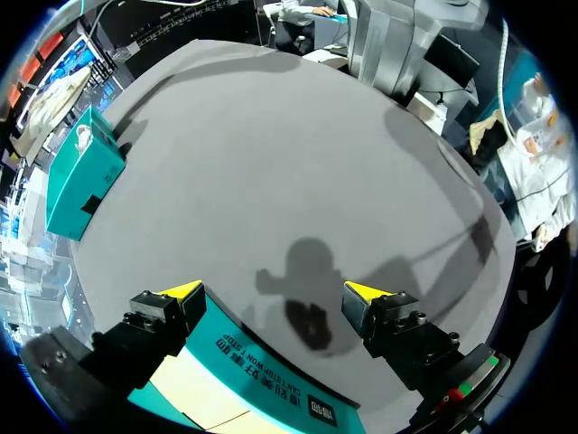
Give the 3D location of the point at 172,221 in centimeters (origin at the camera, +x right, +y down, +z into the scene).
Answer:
(-21.0, 1.0, 31.9)

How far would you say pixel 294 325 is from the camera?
25.8 centimetres

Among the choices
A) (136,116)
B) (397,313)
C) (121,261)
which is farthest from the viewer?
(136,116)

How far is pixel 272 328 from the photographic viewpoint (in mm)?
259

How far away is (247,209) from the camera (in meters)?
0.316

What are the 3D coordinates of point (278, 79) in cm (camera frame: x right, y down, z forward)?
(-1.2, -36.8, 41.6)

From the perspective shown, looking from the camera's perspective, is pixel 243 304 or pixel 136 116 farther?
pixel 136 116

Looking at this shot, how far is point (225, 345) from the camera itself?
0.186 metres

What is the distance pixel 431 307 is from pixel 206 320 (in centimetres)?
37.4

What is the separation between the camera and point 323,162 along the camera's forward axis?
33.3 cm

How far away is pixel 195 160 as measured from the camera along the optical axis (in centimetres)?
35.4

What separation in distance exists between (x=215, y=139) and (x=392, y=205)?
0.373 meters

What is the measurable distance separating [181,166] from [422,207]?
1.615 ft

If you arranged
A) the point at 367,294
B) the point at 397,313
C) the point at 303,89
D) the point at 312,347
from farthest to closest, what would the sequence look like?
1. the point at 303,89
2. the point at 312,347
3. the point at 367,294
4. the point at 397,313

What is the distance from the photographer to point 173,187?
340 millimetres

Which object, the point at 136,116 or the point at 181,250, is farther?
the point at 136,116

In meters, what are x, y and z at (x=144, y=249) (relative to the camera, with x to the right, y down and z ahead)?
(-0.277, 0.065, 0.307)

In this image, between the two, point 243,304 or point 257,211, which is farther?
point 257,211

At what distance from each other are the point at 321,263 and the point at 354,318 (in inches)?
7.54

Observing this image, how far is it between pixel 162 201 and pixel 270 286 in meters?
0.271

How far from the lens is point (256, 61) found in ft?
1.497

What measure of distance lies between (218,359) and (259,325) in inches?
4.53

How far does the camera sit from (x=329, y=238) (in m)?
0.294
